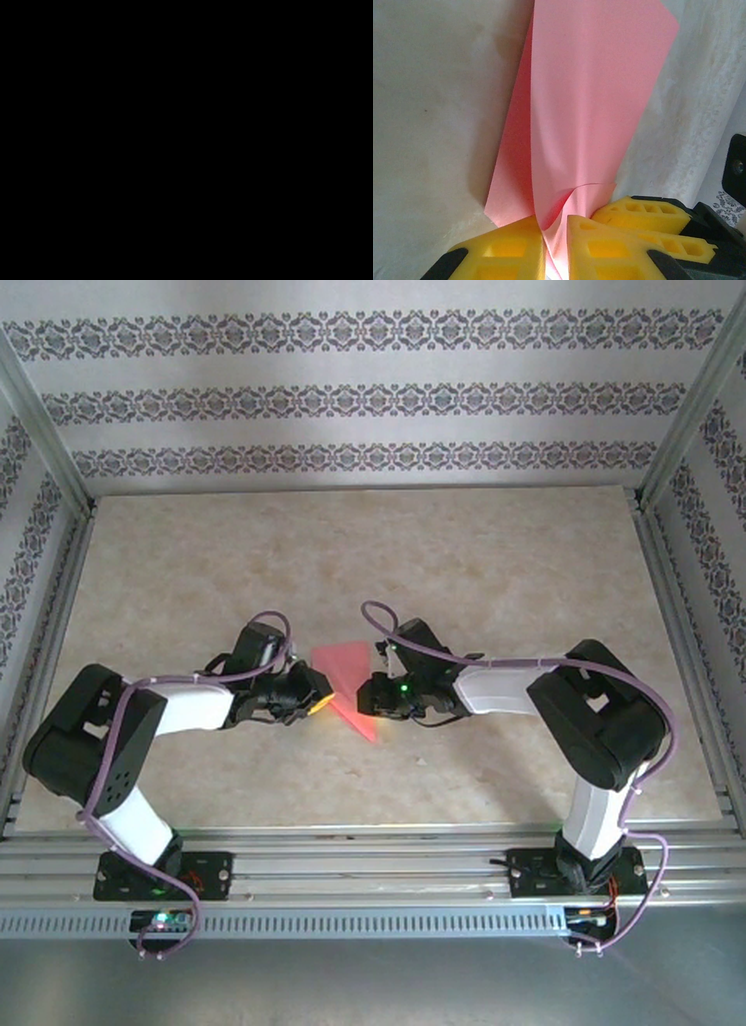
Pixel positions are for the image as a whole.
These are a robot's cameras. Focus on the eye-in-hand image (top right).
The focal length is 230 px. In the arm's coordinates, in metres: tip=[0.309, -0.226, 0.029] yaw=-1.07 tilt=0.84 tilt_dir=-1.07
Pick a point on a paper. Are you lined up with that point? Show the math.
Paper: at (588, 105)
Going straight down, the gripper lands at: (536, 211)
Offset right in the picture ≈ 0.035 m
Offset up in the picture ≈ 0.041 m
Picture right, in the arm's axes = (cos(yaw), sin(yaw)) = (cos(-1.07), sin(-1.07)) = (0.480, -0.877)
Picture up, in the arm's axes = (-sin(yaw), cos(yaw)) = (0.877, 0.480)
Move = offset right × picture right + offset up × picture up = 0.035 × (0.480, -0.877) + 0.041 × (0.877, 0.480) = (0.053, -0.011) m
Goal = tip + move = (0.309, -0.226) + (0.053, -0.011) = (0.362, -0.237) m
Length of the move = √(0.053² + (-0.011)²) = 0.054 m
Lined up (within 0.02 m)? 0.054 ≥ 0.02, so no
